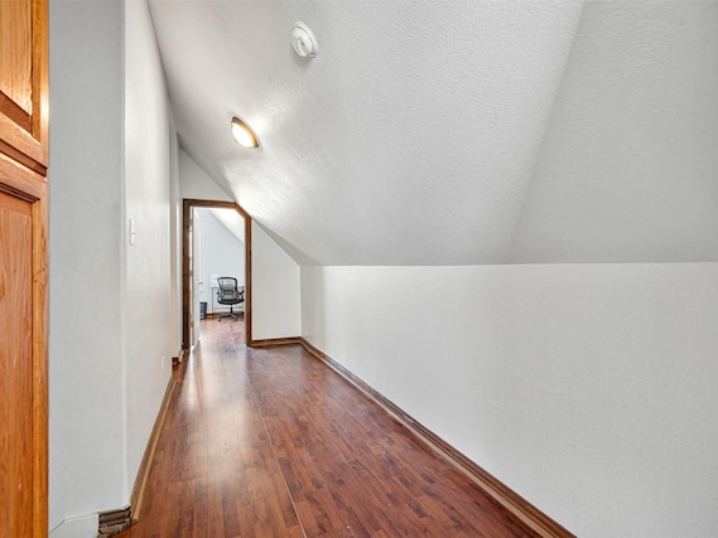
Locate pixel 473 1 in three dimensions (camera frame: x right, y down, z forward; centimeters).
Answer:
(29, -67, 91)

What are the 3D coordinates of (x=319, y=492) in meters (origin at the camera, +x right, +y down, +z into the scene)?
(-0.18, 1.03, 1.70)

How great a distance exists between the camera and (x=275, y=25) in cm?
154

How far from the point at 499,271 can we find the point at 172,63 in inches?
106

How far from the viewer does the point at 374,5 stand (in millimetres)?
1121

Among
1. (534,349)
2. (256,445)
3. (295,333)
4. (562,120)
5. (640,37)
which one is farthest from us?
(295,333)

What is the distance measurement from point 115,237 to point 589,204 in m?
1.69

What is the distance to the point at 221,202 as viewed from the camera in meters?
4.62

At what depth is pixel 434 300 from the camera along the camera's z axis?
2072mm

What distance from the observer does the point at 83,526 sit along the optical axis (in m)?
1.44

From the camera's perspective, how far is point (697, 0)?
2.12ft

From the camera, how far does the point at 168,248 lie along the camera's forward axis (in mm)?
3160

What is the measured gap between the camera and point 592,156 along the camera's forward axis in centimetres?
96

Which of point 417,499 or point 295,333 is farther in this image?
point 295,333

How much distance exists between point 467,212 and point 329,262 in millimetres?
2317

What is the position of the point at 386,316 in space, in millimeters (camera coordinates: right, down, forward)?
(203, 345, 2653)

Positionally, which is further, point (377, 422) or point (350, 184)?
point (377, 422)

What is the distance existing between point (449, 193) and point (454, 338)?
817 millimetres

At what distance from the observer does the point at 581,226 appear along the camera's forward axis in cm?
112

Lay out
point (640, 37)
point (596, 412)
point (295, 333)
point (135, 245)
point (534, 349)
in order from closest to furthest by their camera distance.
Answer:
point (640, 37), point (596, 412), point (534, 349), point (135, 245), point (295, 333)

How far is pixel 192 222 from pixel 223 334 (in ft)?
6.38

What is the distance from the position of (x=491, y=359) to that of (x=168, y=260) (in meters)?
2.67
